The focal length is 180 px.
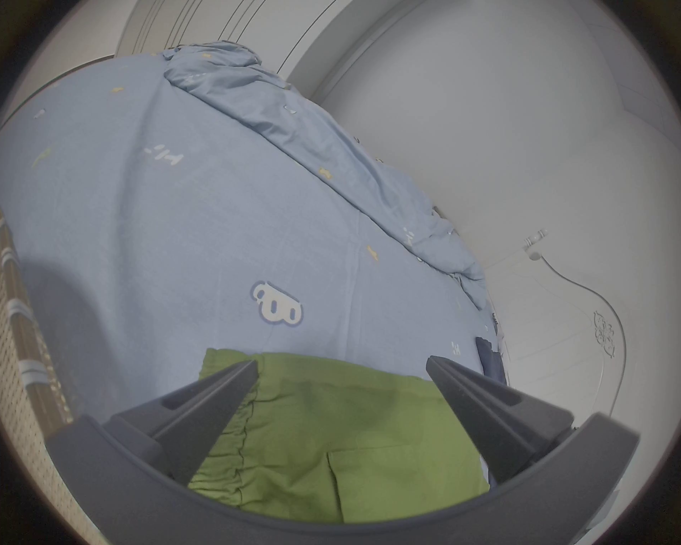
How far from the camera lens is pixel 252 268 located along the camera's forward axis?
162 mm

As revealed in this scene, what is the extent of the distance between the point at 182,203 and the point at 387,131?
134.7 centimetres

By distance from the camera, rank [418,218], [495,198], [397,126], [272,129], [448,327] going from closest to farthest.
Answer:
1. [272,129]
2. [448,327]
3. [418,218]
4. [397,126]
5. [495,198]

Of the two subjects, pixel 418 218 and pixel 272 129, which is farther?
pixel 418 218

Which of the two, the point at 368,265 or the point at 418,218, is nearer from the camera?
the point at 368,265

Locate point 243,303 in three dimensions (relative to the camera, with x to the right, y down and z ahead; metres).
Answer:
(-0.081, 0.026, 0.141)

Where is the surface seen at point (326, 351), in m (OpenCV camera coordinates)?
(-0.013, 0.077, 0.169)

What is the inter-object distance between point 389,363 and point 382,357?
14 mm

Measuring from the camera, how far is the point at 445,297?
18.52 inches

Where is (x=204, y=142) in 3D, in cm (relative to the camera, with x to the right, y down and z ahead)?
(-19.2, -18.4, 18.7)

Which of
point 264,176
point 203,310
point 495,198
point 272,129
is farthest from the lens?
point 495,198

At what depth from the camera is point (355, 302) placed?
22.9cm

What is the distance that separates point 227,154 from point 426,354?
43.5 cm

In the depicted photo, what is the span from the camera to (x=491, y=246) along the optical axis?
1.088 meters

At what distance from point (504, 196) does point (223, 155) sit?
185.9cm

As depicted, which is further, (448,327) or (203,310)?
(448,327)

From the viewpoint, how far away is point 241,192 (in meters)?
0.194

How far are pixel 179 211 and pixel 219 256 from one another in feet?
0.209

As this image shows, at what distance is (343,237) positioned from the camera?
0.926 feet

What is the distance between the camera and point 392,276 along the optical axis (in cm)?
32.2

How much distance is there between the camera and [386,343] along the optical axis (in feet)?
0.746

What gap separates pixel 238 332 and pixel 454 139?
1.539 m

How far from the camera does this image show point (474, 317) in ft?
1.932
